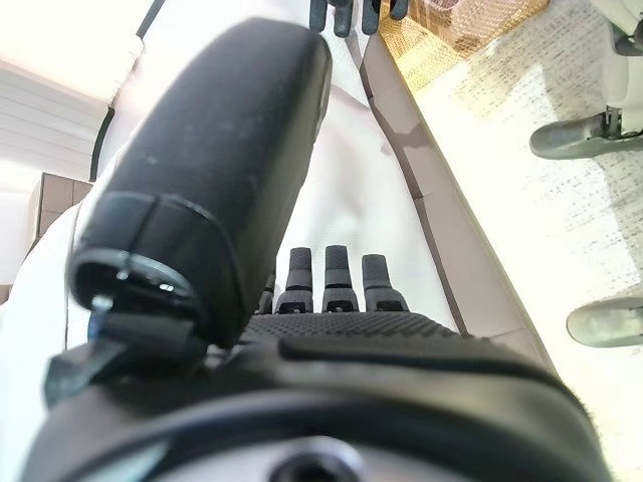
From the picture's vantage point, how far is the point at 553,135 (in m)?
0.58

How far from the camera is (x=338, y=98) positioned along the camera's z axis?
0.47 m

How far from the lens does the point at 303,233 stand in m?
0.37

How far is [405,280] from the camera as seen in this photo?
13.99 inches
